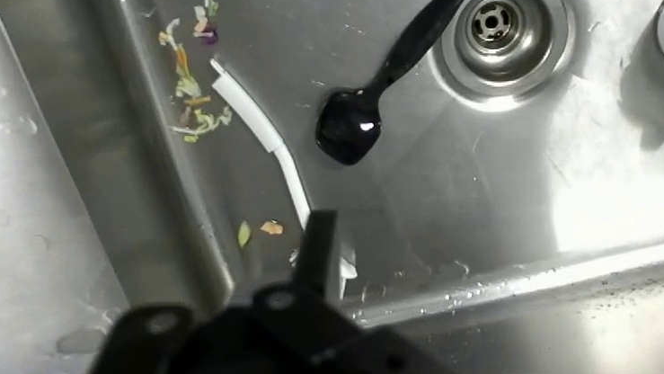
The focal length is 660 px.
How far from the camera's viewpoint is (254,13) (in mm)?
545

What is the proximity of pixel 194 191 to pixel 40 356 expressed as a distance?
0.187m

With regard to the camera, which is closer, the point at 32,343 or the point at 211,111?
the point at 32,343

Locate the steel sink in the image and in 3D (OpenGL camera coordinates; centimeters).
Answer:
(476,196), at (14.1, -0.9, -63.2)

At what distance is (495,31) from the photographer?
571 millimetres

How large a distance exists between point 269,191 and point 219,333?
0.515 m

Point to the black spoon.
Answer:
[422,30]

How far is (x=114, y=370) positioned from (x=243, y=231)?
0.547m

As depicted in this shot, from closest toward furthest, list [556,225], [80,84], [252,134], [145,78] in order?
[80,84], [145,78], [252,134], [556,225]

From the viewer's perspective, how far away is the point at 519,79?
58.4 centimetres

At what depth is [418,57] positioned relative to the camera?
56.7 cm

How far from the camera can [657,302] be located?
62.1 cm

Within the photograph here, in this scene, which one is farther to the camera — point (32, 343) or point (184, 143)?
point (184, 143)

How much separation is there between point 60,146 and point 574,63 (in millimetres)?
423

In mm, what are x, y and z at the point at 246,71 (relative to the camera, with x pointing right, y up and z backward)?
(-72, 99, -569)

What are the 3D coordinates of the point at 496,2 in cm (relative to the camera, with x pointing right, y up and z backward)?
(14.3, 16.0, -55.6)

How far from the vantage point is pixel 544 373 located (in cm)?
59.5

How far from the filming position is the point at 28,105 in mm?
397

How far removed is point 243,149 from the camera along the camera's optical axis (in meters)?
0.603

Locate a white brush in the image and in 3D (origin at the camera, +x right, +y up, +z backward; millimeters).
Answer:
(256, 111), at (-65, 67, -584)
